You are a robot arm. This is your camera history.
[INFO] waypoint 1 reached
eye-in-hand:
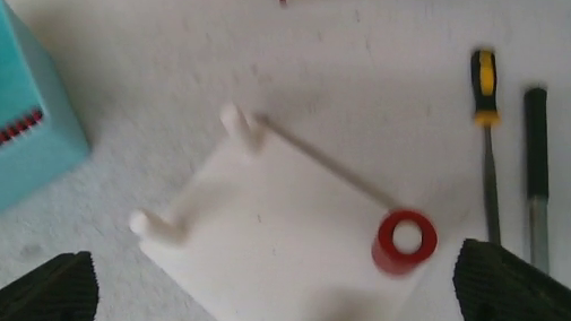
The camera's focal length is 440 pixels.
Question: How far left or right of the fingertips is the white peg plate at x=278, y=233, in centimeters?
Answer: Right: 0.6 centimeters.

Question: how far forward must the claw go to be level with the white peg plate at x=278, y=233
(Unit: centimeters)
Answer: ~15.6 centimeters.

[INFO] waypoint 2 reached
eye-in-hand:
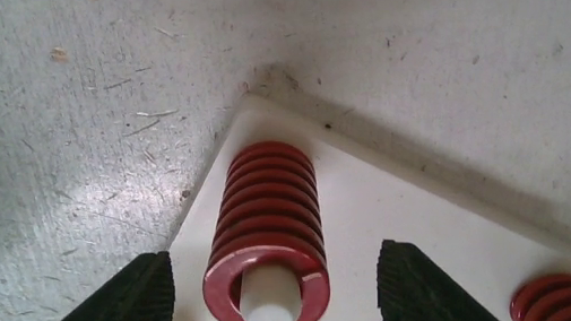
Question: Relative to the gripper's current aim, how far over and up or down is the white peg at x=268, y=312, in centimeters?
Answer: Right: 0.0 centimeters; down: 0.6 centimeters.

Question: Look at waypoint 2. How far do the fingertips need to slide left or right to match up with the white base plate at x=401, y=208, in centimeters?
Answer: Right: 4.8 centimeters.

